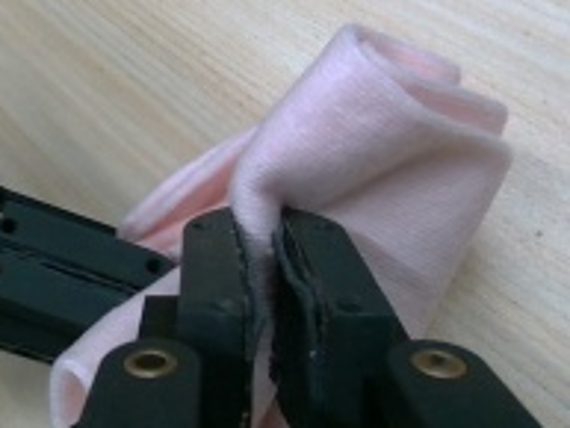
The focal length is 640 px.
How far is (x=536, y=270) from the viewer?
13.1 cm

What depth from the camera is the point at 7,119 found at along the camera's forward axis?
17.1 cm

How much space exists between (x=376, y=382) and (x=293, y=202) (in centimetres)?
3.3

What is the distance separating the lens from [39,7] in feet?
0.604

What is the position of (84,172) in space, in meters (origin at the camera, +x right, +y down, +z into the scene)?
(-0.051, -0.011, 0.159)

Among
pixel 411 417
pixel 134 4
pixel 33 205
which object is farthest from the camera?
pixel 134 4

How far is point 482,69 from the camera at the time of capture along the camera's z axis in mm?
149

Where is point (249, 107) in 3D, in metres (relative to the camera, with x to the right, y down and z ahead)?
(-0.009, -0.026, 0.157)

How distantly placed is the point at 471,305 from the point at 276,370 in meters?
0.056

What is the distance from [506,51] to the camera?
0.490 feet

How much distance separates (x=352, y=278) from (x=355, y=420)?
0.64 inches

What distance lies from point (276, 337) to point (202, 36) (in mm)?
103

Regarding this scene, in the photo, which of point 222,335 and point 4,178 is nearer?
point 222,335

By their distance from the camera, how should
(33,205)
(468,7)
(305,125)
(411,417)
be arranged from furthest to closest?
(468,7), (33,205), (305,125), (411,417)

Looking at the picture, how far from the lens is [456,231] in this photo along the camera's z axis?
9.9 centimetres

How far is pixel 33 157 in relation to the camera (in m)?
0.164

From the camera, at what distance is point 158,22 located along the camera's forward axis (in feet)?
0.566

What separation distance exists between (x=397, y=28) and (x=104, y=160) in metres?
0.078

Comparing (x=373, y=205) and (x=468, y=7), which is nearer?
(x=373, y=205)

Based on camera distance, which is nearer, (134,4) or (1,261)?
(1,261)

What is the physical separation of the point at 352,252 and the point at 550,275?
62 mm

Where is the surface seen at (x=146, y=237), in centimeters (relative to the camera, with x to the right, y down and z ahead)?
(-2.6, 0.4, 11.5)

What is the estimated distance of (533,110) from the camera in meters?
0.143
